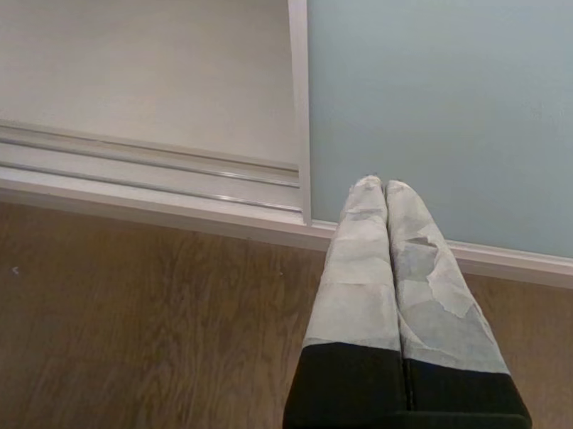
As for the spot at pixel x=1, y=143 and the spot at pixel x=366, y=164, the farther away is the spot at pixel x=1, y=143.
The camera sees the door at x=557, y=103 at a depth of 14 in.
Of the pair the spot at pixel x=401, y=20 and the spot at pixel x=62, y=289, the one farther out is the spot at pixel x=62, y=289.
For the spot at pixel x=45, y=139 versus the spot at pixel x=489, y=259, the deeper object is the spot at pixel x=45, y=139.
